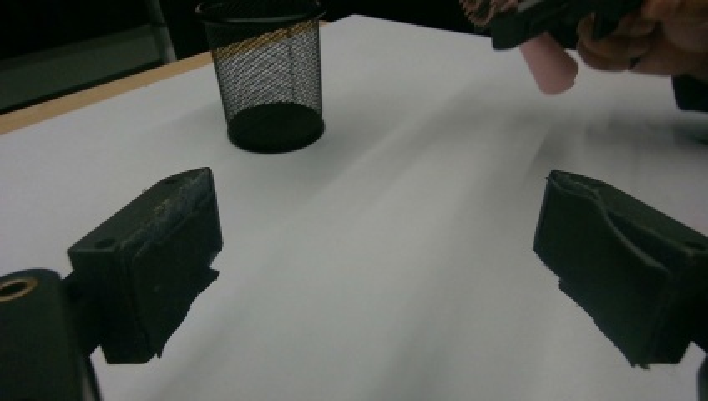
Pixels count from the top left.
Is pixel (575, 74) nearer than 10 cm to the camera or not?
no
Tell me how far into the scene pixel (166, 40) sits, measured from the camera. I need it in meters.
1.581 m
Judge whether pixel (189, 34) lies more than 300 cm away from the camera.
no
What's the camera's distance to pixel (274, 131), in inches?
11.0 in
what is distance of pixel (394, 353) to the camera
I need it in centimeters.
15.8 cm
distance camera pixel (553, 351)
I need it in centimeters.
15.9 cm
